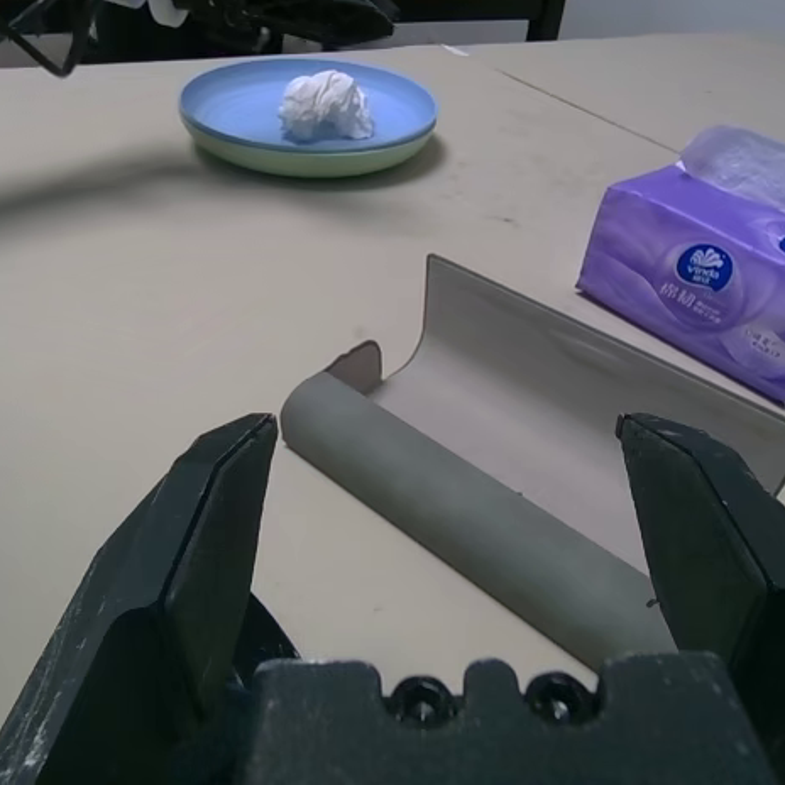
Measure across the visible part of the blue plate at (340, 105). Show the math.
True span ≈ 18.9 cm
Opposite edges: (180, 105), (435, 105)
Span in the image = 435 - 180 = 255 px
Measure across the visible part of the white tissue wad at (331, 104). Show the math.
True span ≈ 6.5 cm
Opposite edges: (279, 108), (367, 102)
Span in the image = √((367 - 279)² + (108 - 102)²) = 88 px
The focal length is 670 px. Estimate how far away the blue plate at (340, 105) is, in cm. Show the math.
Depth = focal length · true span / span in the image = 670 · 18.9 / 255 = 49.7 cm
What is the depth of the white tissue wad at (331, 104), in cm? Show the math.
Depth = focal length · true span / span in the image = 670 · 6.5 / 88 = 49.5 cm
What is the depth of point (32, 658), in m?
0.178
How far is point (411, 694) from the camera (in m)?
0.061
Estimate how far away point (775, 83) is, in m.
0.803
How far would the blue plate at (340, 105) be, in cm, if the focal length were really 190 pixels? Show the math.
Depth = focal length · true span / span in the image = 190 · 18.9 / 255 = 14.1 cm
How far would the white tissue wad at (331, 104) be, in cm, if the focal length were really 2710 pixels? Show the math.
Depth = focal length · true span / span in the image = 2710 · 6.5 / 88 = 200.2 cm
